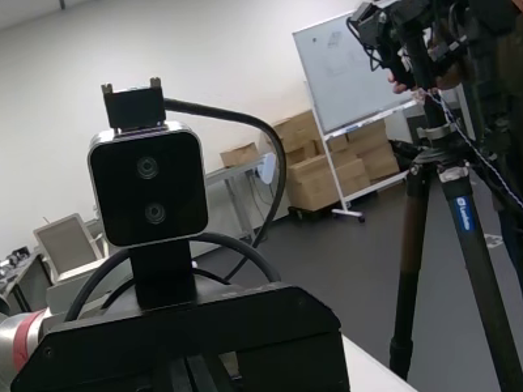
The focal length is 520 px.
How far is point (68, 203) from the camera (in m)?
4.722
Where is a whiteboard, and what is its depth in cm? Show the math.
Position in the image: (341, 80)
Endpoints: (330, 20), (366, 115)
Apparent size = √((366 − 330)² + (115 − 20)²) = 102 px
Actual size ≈ 83.6 cm
Distance = focal length × actual size / apparent size = 520 × 83.6 / 102 = 426.2 cm
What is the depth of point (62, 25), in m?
4.541
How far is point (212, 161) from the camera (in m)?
4.909
